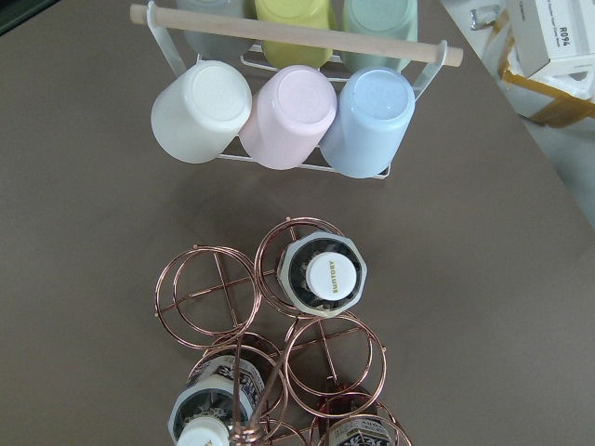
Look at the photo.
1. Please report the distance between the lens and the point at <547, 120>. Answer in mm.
It's roughly 565 mm from the lens.
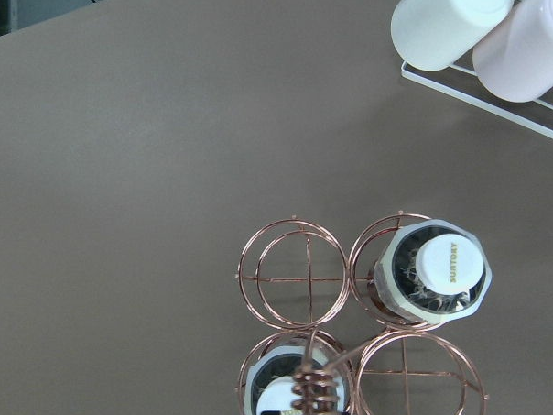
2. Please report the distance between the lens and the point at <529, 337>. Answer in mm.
It's roughly 391 mm from the lens.
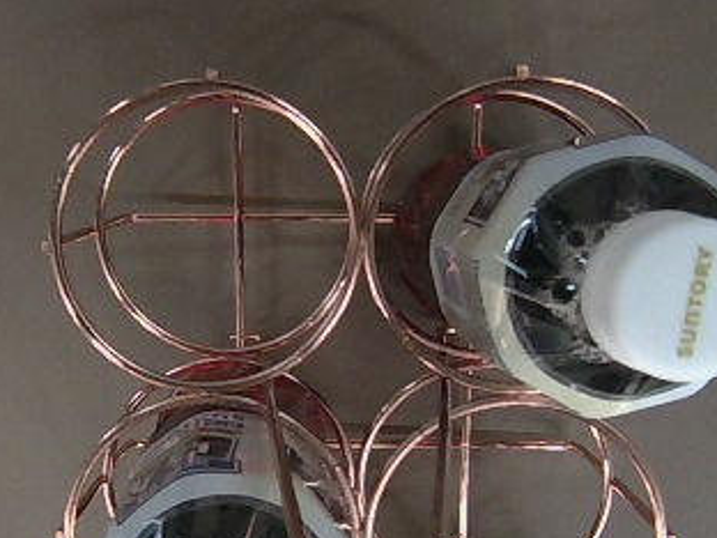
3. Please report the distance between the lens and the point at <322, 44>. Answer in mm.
It's roughly 407 mm from the lens.
